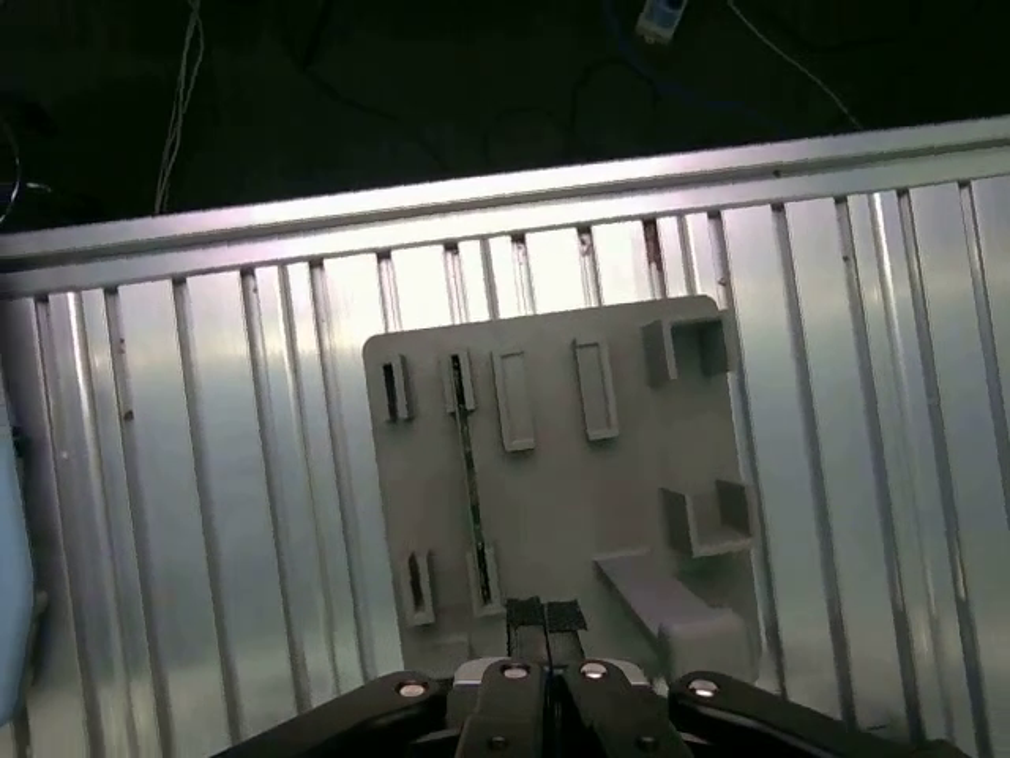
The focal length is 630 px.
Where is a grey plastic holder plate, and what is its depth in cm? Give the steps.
Location: (616, 504)
Opposite edges: (387, 525), (739, 484)
Apparent size = sqrt((739 - 387)^2 + (525 - 484)^2) = 354 px
Physical size ≈ 19.8 cm
Distance from the camera = focal length * physical size / apparent size = 630 * 19.8 / 354 = 35.2 cm
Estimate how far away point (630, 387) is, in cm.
36.2
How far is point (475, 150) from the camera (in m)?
1.19
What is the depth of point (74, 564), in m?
0.35
